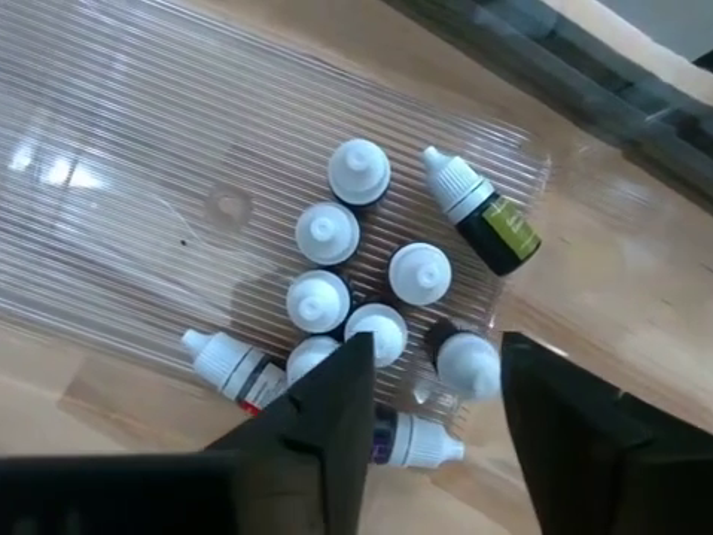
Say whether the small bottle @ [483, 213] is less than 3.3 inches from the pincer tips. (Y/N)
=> Y
